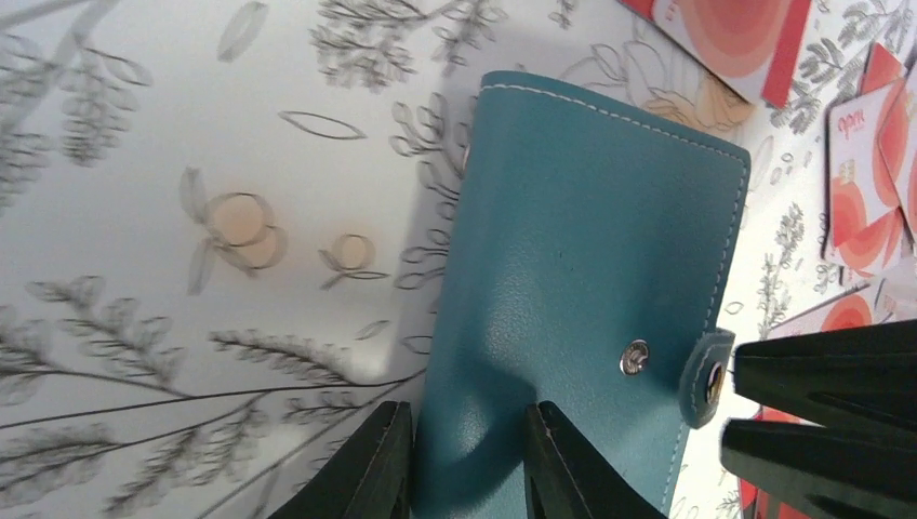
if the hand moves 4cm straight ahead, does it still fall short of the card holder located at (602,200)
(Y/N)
N
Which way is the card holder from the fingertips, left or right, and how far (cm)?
About 2.6cm to the right.
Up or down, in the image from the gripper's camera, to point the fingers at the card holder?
Camera frame says up.
